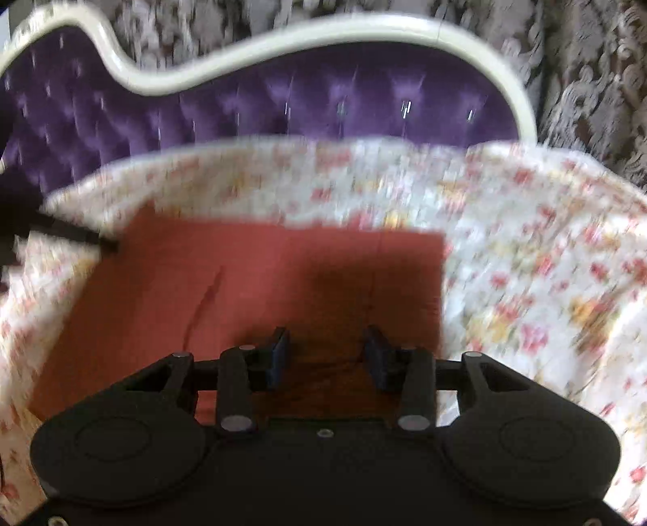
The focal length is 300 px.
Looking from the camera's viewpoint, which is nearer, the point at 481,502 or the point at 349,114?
the point at 481,502

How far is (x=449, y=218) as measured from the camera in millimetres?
263

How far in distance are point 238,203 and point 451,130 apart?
1.054 feet

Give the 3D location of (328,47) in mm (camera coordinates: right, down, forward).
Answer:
(0, -331, 367)

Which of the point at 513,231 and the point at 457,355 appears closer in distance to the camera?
the point at 457,355

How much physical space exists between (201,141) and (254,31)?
0.228m

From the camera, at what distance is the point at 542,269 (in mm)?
203

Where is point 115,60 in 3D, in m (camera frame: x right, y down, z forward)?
(-0.474, -0.459, 0.422)

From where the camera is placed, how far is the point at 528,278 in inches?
7.83

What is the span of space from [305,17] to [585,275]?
520 millimetres

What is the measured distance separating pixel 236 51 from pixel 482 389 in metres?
0.566

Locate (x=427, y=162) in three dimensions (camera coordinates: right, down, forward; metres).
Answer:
(0.128, -0.135, 0.357)

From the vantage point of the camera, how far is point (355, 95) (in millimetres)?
391

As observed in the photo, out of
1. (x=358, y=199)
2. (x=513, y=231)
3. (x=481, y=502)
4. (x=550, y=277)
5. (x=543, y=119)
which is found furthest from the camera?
(x=543, y=119)

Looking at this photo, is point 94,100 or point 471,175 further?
point 94,100

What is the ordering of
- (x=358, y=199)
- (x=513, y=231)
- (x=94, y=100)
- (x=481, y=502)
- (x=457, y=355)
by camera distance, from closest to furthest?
1. (x=481, y=502)
2. (x=457, y=355)
3. (x=513, y=231)
4. (x=358, y=199)
5. (x=94, y=100)

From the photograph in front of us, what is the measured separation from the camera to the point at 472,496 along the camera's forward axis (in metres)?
0.035

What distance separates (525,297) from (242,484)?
21.8cm

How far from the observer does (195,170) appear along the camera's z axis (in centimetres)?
40.2

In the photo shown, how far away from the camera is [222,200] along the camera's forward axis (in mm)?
327

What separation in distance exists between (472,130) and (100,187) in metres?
0.669

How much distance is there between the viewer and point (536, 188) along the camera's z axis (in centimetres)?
29.6

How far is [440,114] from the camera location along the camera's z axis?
38.1 cm
